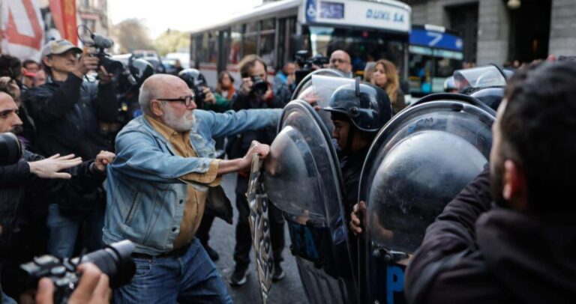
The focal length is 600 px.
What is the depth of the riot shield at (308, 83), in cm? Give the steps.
Edges: (290, 98), (345, 74)
Physical size ≈ 36.6 cm
Size in the image = sqrt((345 - 290)^2 + (98 - 74)^2) = 60 px
Depth = focal length * physical size / size in the image = 600 * 36.6 / 60 = 366.0 cm
